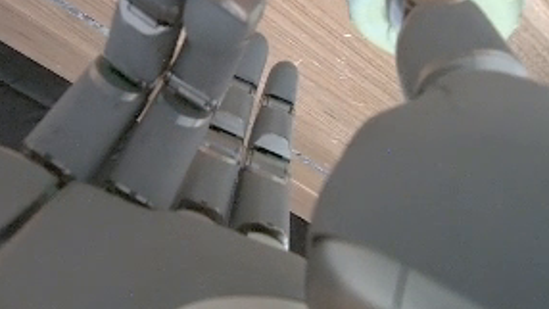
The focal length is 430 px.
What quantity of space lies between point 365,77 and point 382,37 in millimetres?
170

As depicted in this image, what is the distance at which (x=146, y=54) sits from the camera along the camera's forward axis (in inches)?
3.64

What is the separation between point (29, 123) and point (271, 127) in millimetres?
599

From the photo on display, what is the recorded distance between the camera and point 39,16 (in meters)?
0.472

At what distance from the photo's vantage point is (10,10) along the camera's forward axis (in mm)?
487

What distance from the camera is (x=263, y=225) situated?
0.419ft

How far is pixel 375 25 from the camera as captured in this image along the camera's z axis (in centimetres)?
18.3

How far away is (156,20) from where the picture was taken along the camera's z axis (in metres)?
0.088

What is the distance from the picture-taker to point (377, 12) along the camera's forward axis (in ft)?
0.575

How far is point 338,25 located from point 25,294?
0.284m

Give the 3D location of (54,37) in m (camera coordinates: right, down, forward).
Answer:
(-0.282, -0.138, 0.512)

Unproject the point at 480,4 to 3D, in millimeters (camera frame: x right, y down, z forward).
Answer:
(71, -49, 154)

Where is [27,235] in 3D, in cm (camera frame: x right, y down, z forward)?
(-3.8, 1.1, 6.3)

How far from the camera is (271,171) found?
0.457ft

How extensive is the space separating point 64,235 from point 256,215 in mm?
69

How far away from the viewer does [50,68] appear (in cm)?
62.0

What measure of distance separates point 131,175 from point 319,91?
1.069 feet
